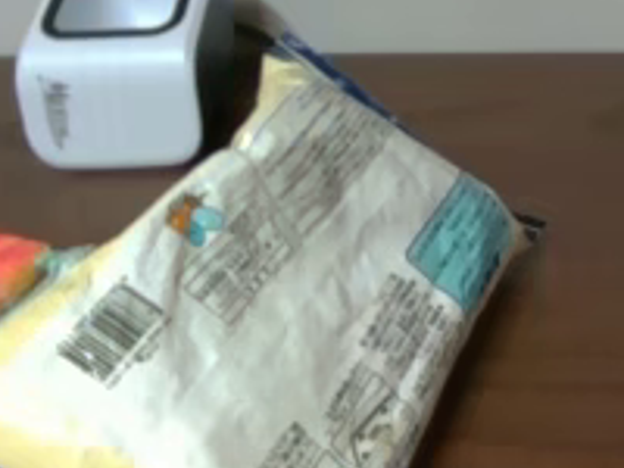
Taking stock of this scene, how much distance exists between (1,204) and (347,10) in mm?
224

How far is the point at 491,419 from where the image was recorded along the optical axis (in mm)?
344

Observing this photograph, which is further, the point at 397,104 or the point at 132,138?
the point at 397,104

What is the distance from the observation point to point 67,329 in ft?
0.899

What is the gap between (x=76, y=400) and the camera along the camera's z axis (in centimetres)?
26.5

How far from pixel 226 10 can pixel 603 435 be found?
0.333 m

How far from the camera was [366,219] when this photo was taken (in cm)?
33.8

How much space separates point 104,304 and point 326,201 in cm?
8.3

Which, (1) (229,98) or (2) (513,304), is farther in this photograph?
(1) (229,98)

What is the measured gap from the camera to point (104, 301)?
0.279 metres

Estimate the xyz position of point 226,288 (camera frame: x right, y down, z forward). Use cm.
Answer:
(-2.2, 1.5, 29.5)

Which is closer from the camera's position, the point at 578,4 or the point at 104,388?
the point at 104,388

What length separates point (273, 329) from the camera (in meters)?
0.296

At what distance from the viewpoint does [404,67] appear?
1.970 ft

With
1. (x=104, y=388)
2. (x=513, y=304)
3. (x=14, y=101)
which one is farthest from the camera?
(x=14, y=101)

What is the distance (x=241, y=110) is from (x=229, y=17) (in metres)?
0.052

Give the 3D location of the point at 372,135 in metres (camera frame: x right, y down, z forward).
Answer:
(0.022, -0.035, 0.360)

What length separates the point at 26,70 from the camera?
515mm

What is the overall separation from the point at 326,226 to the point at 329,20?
0.320 metres

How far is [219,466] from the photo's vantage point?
0.265 meters

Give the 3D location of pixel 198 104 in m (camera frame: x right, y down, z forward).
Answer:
(-0.052, -0.063, 0.510)

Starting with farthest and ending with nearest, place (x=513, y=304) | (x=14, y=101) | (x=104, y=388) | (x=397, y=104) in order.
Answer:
(x=14, y=101) > (x=397, y=104) > (x=513, y=304) > (x=104, y=388)

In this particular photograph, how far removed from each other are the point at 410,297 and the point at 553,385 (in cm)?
6.6
